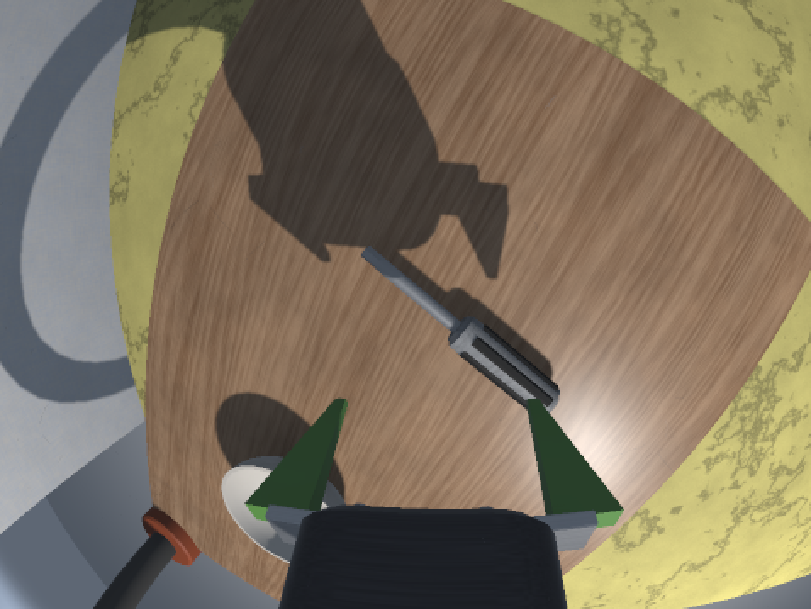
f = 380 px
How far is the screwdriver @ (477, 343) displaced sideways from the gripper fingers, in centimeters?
My estimate is 2.0 cm to the right.

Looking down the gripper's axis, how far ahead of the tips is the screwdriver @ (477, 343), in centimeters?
About 3.7 cm, forward only.

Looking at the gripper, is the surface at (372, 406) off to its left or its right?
Going by the photo, left.

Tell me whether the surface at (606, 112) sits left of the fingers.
No.

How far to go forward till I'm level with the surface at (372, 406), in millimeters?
Around 52 mm to go.

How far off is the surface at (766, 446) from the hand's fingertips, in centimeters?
Around 26.2 cm, I'd say.

